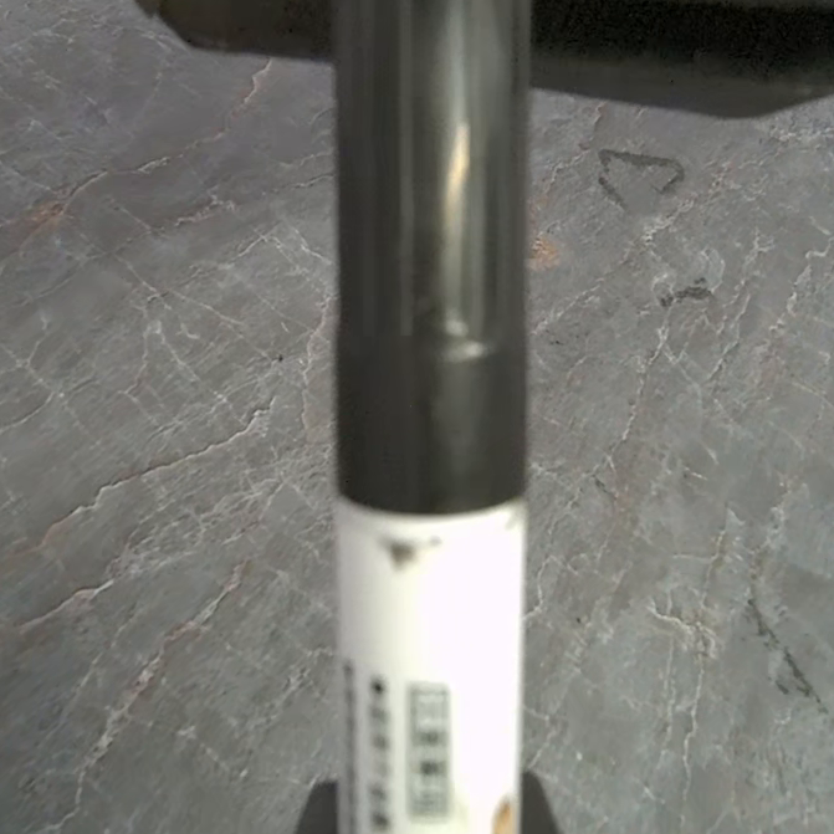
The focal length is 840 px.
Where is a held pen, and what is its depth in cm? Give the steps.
Position in the image: (425, 653)
Opposite edges: (337, 522), (523, 522)
Apparent span = 523 - 337 = 186 px
Real span ≈ 1.3 cm
Distance from the camera = focal length × real span / apparent span = 840 × 1.3 / 186 = 5.9 cm
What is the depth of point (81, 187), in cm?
29.2
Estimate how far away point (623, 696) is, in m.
0.237
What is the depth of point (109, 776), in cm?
19.5
